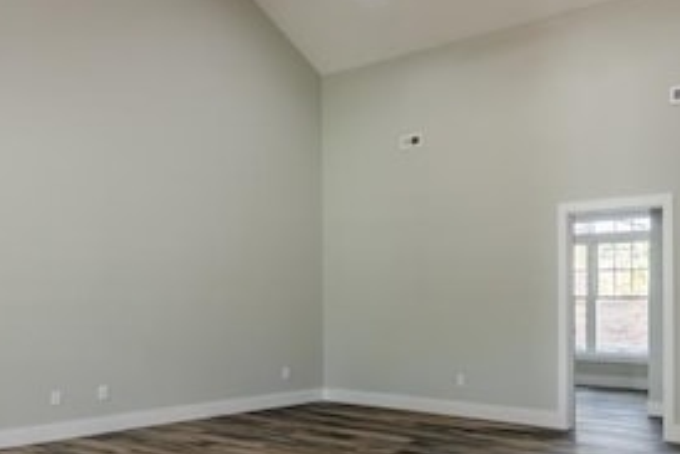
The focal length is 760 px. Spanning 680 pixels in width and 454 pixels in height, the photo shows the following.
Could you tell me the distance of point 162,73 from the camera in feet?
26.5

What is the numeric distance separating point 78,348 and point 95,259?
32.4 inches

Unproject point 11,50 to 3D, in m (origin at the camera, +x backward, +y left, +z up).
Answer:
(-7.17, 2.63, 1.40)

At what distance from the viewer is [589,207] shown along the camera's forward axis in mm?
6663

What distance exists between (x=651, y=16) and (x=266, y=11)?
4.29 m

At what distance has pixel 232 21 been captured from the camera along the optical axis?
8687 millimetres

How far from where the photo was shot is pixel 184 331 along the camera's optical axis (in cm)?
800

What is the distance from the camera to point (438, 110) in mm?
8112

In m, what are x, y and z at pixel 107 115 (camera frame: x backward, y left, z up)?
(-7.66, 2.03, 0.97)

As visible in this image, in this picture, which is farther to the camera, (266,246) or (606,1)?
(266,246)

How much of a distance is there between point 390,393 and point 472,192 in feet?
8.07

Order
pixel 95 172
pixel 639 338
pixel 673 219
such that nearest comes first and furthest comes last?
pixel 673 219
pixel 95 172
pixel 639 338

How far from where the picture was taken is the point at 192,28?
27.4ft

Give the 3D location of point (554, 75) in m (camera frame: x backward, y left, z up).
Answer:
(-7.06, -2.04, 1.41)

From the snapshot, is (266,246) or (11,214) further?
(266,246)

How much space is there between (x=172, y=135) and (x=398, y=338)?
309 centimetres

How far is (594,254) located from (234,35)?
5.15 m

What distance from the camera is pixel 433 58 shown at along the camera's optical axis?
8222 millimetres

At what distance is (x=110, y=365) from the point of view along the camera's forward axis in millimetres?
7483

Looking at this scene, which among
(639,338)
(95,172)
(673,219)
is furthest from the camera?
(639,338)

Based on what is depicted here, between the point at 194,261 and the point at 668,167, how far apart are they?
4743 millimetres

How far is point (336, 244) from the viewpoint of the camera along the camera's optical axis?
913 cm

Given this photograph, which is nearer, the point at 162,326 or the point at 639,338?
the point at 162,326
